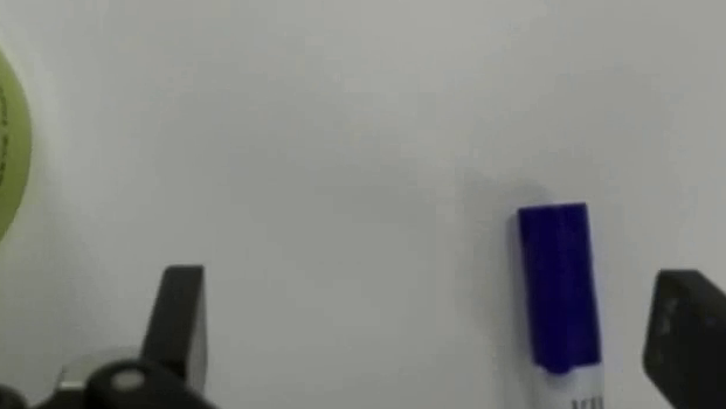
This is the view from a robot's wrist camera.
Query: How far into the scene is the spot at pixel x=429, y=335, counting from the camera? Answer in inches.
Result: 8.4 inches
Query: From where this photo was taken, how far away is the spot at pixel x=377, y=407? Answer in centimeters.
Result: 21.4 centimeters
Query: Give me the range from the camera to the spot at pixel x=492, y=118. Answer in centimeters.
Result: 21.5 centimeters
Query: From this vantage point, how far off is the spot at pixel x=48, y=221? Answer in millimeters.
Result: 212 millimeters
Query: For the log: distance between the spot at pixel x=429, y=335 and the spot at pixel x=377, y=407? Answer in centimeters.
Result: 2.2 centimeters
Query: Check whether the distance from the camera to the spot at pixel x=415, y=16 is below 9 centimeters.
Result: no
